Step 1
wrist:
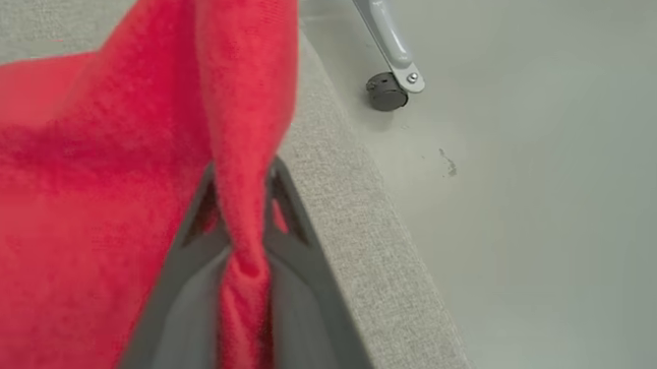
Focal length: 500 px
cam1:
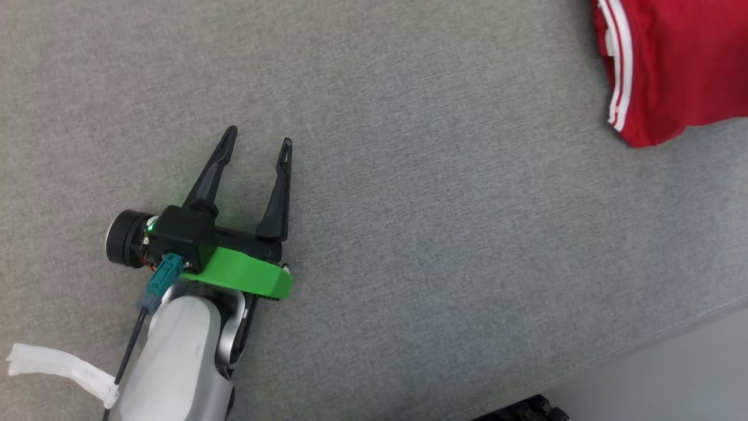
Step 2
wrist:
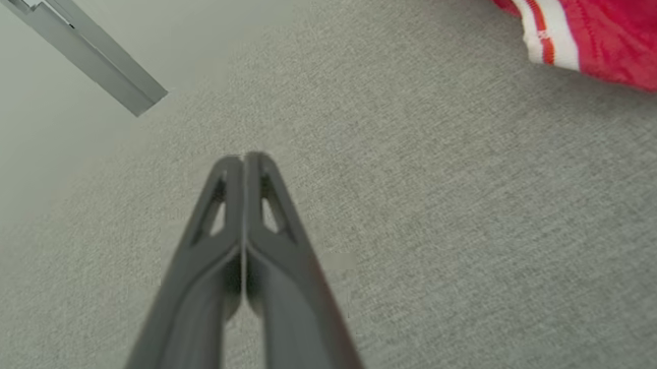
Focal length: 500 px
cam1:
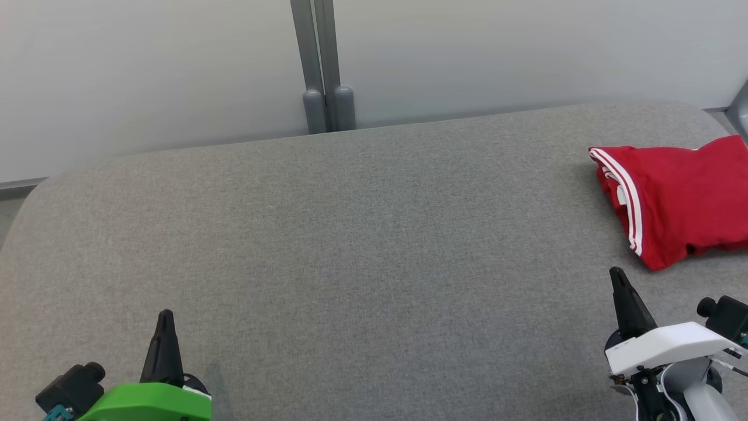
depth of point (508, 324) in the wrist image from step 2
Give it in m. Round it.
approximately 0.18 m
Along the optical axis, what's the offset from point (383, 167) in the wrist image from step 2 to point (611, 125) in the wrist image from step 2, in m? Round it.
approximately -0.04 m
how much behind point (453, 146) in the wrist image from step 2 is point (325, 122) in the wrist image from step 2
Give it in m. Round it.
approximately 0.05 m
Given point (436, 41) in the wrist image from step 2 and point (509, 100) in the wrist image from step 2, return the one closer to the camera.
point (509, 100) in the wrist image from step 2
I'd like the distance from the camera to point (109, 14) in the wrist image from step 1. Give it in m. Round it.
approximately 0.27 m
